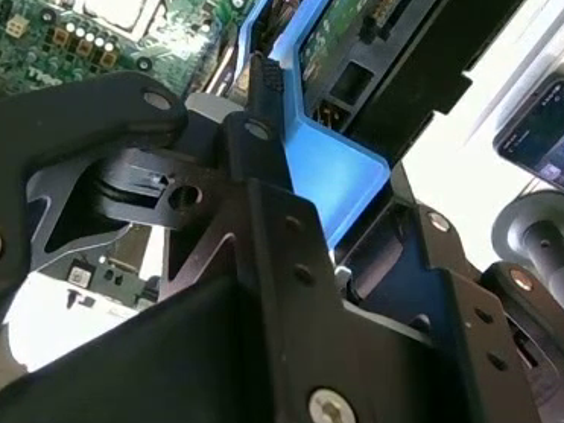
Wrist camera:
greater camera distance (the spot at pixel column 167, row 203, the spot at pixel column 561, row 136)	spot at pixel column 561, row 136
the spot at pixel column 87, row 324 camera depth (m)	0.369
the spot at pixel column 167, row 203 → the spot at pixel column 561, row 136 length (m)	0.451
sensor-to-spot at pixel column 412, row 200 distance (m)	0.129
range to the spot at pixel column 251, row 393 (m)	0.069
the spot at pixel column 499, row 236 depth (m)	0.549
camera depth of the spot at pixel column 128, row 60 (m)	0.435
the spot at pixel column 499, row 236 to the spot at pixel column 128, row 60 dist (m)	0.356
